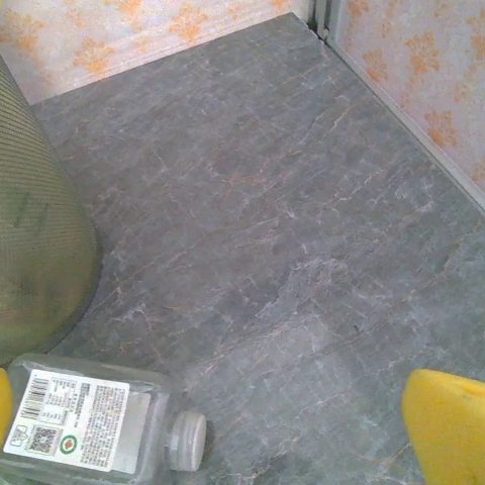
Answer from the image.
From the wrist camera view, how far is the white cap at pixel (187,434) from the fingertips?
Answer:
approx. 8.5 in
